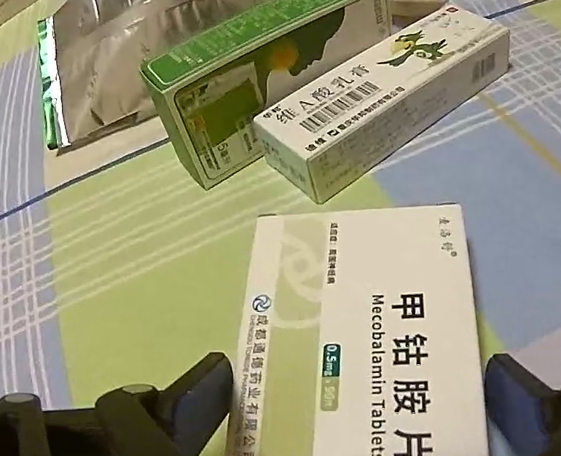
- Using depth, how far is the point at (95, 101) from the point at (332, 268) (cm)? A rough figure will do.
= 17
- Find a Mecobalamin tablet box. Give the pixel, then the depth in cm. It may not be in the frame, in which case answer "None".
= (366, 350), 14cm
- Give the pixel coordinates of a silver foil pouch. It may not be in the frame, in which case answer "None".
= (132, 36)
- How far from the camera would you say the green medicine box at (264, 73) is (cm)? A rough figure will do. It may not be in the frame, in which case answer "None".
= 22
